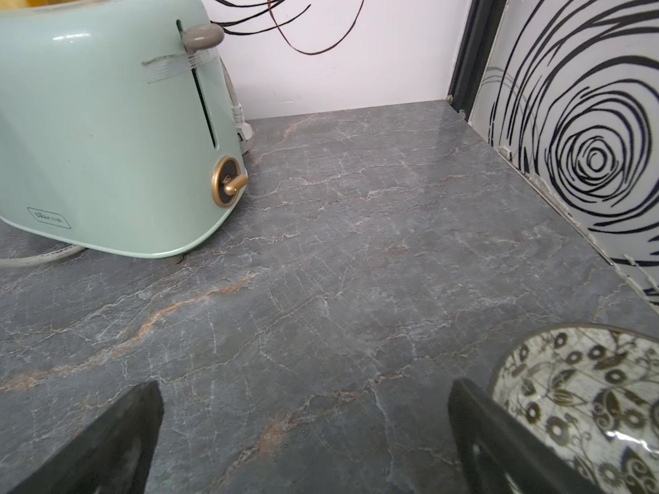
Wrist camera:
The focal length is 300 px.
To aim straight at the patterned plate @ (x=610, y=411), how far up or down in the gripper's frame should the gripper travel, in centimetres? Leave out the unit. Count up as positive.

-4.7

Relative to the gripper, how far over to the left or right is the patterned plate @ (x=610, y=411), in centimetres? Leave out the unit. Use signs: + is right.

+14.1

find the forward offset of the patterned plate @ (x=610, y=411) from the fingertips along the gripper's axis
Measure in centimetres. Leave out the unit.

2.7

